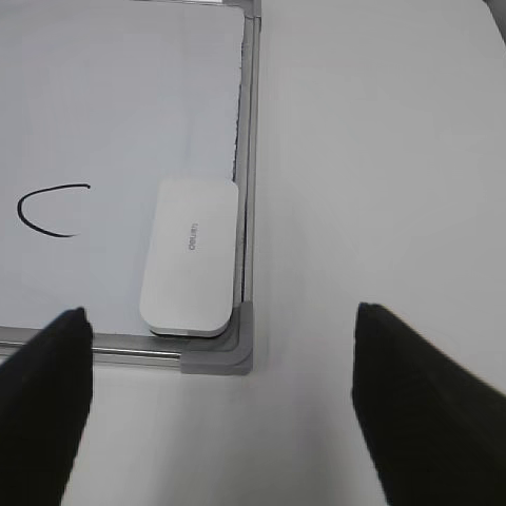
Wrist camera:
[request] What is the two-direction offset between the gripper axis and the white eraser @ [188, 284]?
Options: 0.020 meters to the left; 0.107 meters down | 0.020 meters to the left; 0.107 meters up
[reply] 0.020 meters to the left; 0.107 meters down
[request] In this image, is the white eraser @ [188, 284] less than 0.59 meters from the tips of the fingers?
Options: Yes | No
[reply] Yes
